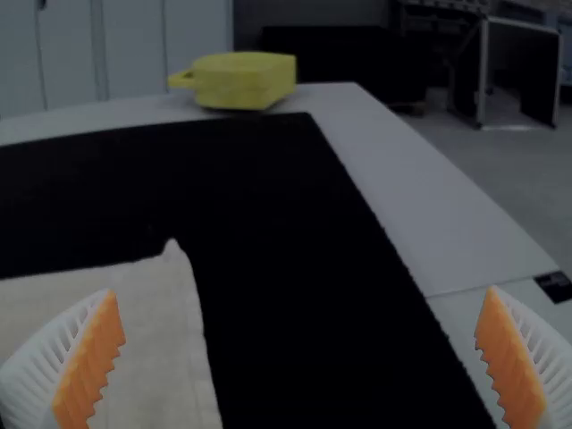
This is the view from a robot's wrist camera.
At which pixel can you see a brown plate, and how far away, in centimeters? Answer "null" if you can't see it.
null

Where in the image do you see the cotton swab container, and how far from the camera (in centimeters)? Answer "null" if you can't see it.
null

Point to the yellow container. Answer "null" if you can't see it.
column 243, row 80

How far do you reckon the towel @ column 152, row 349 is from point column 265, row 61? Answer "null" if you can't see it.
70.8 cm.

